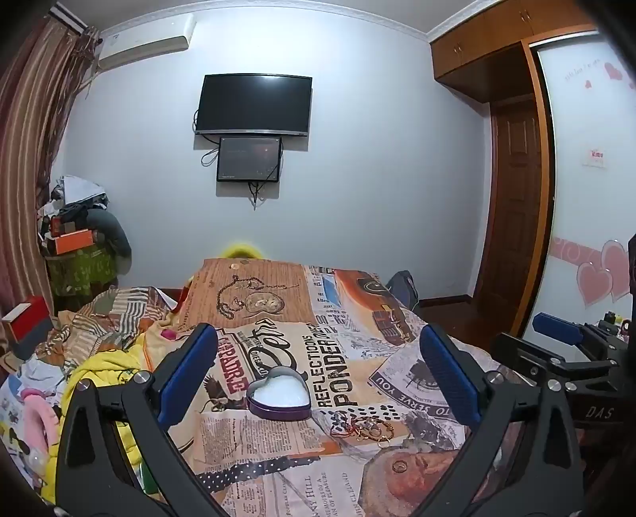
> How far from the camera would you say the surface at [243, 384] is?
362 mm
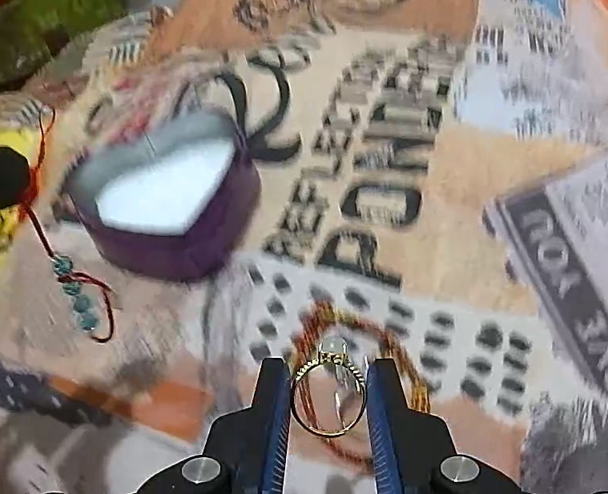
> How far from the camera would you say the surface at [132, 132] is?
332 mm
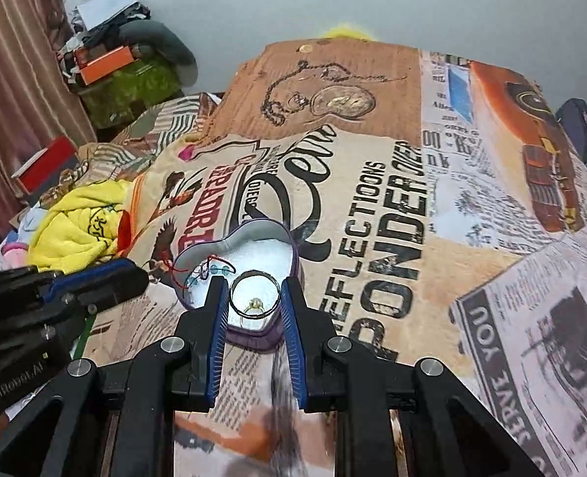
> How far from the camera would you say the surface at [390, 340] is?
208 mm
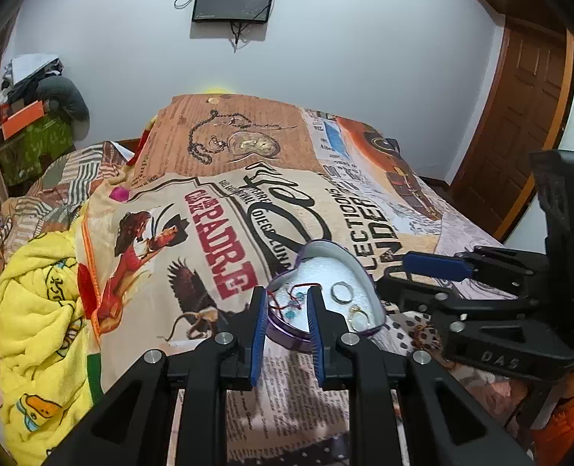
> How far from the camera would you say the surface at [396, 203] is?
447 mm
